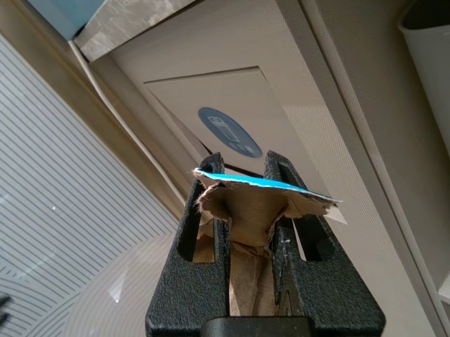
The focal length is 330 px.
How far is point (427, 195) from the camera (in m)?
0.303
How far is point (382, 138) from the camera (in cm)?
25.1
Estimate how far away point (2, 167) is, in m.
0.561
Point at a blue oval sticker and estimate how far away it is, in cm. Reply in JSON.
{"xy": [219, 123], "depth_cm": 39.5}
